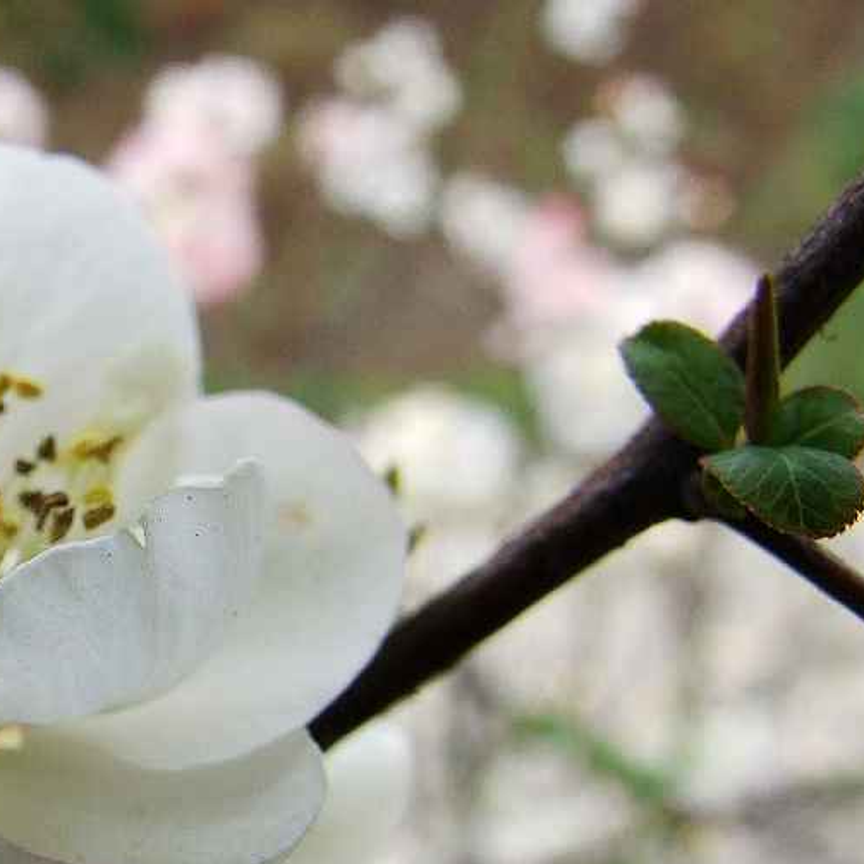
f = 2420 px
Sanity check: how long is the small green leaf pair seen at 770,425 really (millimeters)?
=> 12 mm
